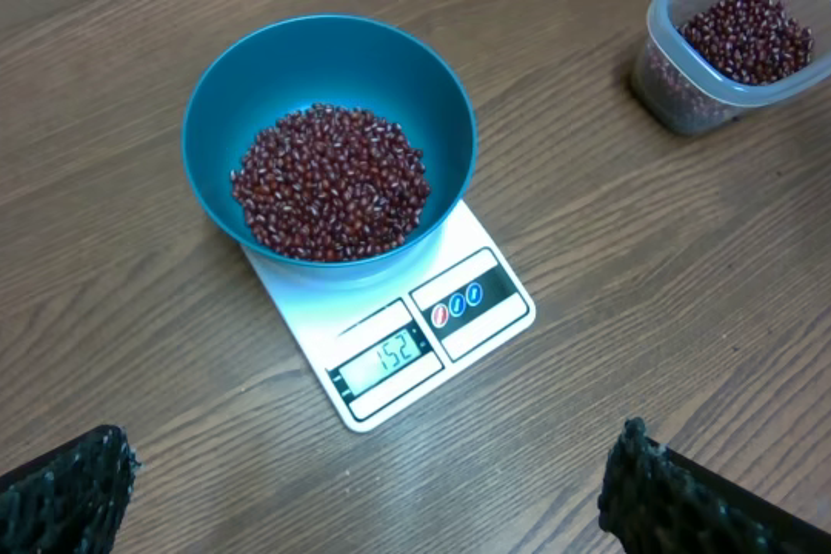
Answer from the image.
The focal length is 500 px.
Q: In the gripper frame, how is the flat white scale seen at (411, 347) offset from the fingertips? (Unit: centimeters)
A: 2.3 cm right, 11.5 cm down, 20.7 cm forward.
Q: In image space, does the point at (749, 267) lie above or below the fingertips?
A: Above.
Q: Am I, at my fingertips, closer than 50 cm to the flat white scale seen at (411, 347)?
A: Yes.
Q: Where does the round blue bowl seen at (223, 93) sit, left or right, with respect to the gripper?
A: Left.
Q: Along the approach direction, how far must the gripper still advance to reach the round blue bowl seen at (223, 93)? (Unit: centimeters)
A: About 25.4 cm.
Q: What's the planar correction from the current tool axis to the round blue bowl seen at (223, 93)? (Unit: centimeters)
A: 9.4 cm left, 4.0 cm up.
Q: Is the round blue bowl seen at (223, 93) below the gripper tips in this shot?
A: No.
